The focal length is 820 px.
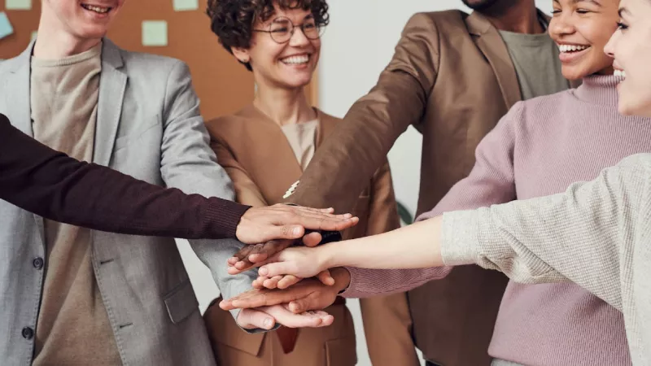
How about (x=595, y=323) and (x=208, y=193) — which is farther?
(x=208, y=193)

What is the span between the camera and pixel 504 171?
152 centimetres

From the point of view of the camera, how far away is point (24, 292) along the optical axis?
156 cm

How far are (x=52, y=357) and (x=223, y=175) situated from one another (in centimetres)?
48

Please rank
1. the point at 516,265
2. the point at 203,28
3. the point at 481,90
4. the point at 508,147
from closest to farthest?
the point at 516,265 < the point at 508,147 < the point at 481,90 < the point at 203,28

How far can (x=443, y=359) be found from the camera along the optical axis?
181 cm

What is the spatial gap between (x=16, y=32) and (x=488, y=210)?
7.18 feet

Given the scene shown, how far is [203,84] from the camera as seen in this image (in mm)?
3010

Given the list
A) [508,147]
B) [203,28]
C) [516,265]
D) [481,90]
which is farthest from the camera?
[203,28]

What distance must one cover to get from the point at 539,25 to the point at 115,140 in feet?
3.45

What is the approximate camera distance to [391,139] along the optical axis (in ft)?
5.77

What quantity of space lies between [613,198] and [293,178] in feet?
2.76

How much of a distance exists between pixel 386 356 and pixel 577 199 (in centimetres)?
78

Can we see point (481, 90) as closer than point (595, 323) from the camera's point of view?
No

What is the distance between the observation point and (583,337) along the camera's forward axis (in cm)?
134

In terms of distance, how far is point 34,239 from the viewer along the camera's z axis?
5.18ft

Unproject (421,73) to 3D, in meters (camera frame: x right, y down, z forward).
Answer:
(0.22, -0.25, 1.85)

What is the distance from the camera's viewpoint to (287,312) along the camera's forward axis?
1.45 meters

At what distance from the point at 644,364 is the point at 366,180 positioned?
0.75m

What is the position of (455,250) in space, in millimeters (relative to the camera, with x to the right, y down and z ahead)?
(200, 104, 1263)

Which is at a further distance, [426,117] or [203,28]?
[203,28]

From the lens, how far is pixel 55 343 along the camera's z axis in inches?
62.0

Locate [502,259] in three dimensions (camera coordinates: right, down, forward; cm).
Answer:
(27, 12, 124)
